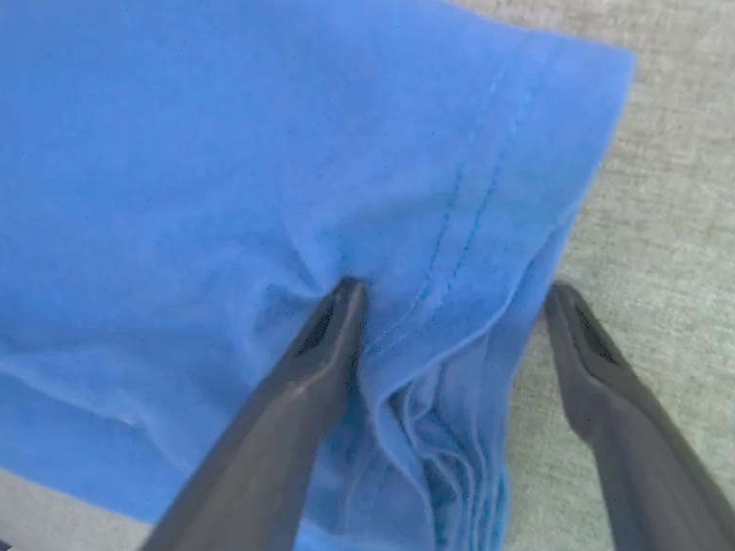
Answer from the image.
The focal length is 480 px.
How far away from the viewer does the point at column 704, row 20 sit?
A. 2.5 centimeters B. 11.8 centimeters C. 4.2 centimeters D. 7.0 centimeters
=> D. 7.0 centimeters
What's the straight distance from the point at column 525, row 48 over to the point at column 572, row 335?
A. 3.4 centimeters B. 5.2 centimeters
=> B. 5.2 centimeters
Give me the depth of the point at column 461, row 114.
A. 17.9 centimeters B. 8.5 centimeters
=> B. 8.5 centimeters
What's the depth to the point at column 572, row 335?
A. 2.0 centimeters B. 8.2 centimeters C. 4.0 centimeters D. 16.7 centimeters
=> B. 8.2 centimeters
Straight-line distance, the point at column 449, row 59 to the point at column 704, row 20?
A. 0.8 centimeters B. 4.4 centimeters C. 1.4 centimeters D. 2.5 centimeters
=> B. 4.4 centimeters
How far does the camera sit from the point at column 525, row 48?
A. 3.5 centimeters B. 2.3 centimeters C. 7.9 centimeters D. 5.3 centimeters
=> C. 7.9 centimeters
